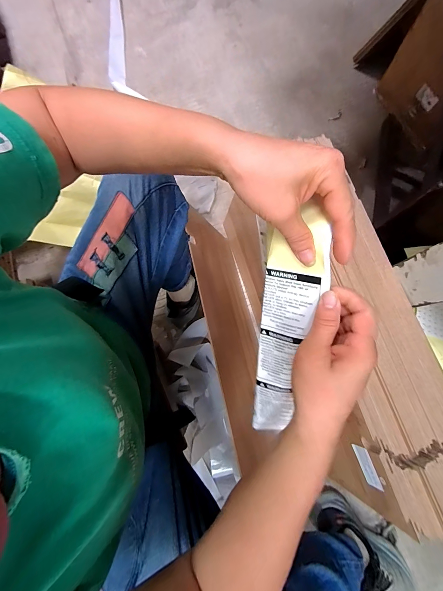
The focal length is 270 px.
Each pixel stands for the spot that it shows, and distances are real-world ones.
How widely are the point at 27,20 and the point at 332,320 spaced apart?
72.27 inches

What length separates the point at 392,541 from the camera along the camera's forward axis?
0.702 m

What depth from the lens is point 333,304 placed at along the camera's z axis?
0.766ft

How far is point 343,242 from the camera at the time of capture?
19.9 centimetres

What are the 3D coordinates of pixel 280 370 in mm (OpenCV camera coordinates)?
(66, 78, 305)

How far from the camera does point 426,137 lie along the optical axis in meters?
0.788

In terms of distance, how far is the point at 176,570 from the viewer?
0.282m

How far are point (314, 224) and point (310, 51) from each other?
123.7cm

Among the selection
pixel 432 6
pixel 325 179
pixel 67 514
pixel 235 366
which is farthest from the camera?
pixel 432 6

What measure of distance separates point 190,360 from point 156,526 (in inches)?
14.27

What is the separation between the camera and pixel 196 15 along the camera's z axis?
3.530 feet

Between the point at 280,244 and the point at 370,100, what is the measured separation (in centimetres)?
113.7

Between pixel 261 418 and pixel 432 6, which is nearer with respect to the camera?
pixel 261 418

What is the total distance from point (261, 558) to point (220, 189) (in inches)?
35.08

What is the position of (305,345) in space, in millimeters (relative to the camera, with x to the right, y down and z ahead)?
(73, 39, 233)

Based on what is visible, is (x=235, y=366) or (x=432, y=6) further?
(x=432, y=6)

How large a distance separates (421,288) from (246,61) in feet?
3.806

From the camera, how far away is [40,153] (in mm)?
215

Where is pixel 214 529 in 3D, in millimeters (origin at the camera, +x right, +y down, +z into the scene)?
(-4, 215, 283)

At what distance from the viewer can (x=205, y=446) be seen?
0.710m

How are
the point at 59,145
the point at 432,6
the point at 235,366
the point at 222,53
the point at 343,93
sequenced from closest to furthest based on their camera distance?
the point at 59,145 → the point at 235,366 → the point at 432,6 → the point at 343,93 → the point at 222,53

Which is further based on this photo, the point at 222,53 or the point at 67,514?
the point at 222,53

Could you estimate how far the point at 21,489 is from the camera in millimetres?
180
